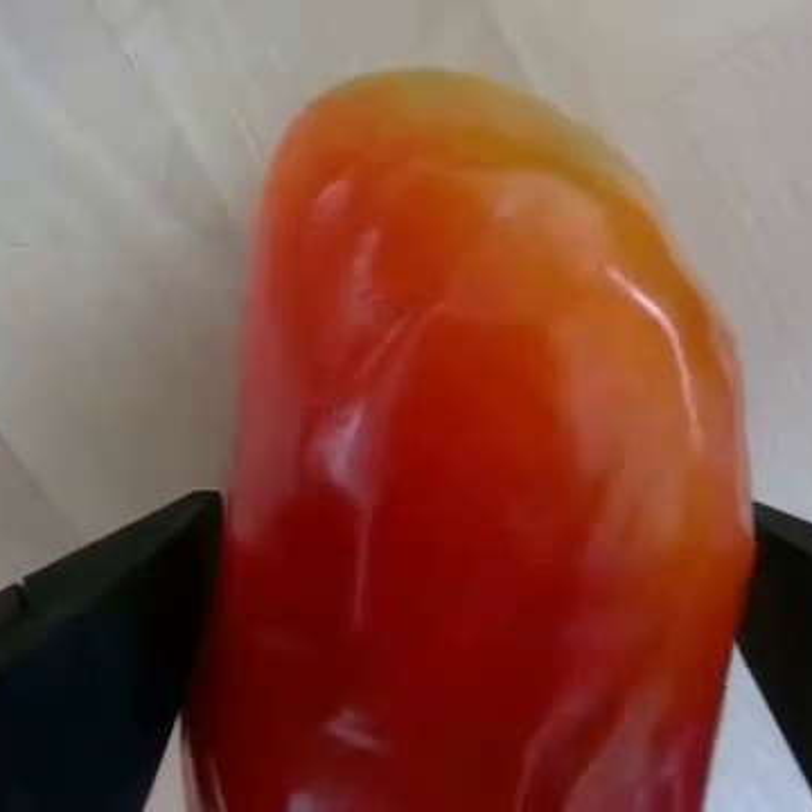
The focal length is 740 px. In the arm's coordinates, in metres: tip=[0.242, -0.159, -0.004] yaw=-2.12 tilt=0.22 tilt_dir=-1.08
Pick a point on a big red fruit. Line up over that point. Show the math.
Big red fruit: at (474, 452)
Where the gripper would land: (475, 527)
Error right in the picture ≈ -0.008 m
Error up in the picture ≈ 0.021 m
Picture right, in the arm's axes = (cos(yaw), sin(yaw)) = (cos(-2.12), sin(-2.12)) = (-0.522, -0.853)
Picture up, in the arm's axes = (-sin(yaw), cos(yaw)) = (0.853, -0.522)
Move = error right * picture right + error up * picture up = -0.008 * (-0.522, -0.853) + 0.021 * (0.853, -0.522) = (0.022, -0.004) m
New position = tip + move = (0.242, -0.159) + (0.022, -0.004) = (0.264, -0.163) m
Length of the move = sqrt(0.022^2 + (-0.004)^2) = 0.022 m
Already lined up (within 0.02 m)? 0.022 >= 0.02, so no
